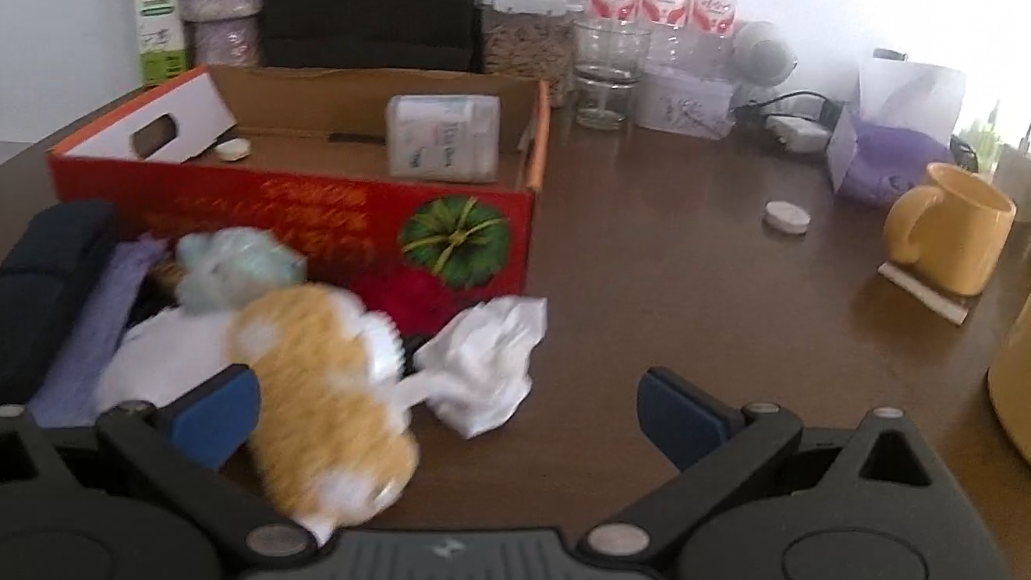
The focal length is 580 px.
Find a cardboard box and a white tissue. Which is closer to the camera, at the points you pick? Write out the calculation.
Cardboard box: pixel (313, 182), depth: about 30.1 cm
White tissue: pixel (472, 369), depth: about 24.6 cm
Depths: 24.6 < 30.1
Answer: white tissue
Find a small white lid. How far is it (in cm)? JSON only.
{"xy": [784, 217], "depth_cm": 41.5}
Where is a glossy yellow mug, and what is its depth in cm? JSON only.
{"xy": [949, 228], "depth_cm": 32.5}
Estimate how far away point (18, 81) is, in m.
0.910
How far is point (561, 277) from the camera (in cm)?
35.1
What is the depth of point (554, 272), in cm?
35.5
